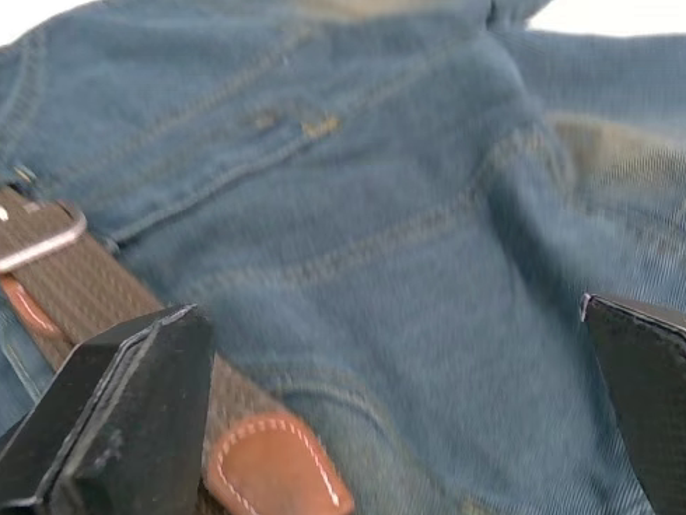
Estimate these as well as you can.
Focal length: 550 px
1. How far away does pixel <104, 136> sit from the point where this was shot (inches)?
11
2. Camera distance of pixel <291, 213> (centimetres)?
24
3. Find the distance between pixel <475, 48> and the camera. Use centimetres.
28
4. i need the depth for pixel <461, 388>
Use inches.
7
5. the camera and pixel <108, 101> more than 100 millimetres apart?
yep
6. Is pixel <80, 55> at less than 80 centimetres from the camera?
yep
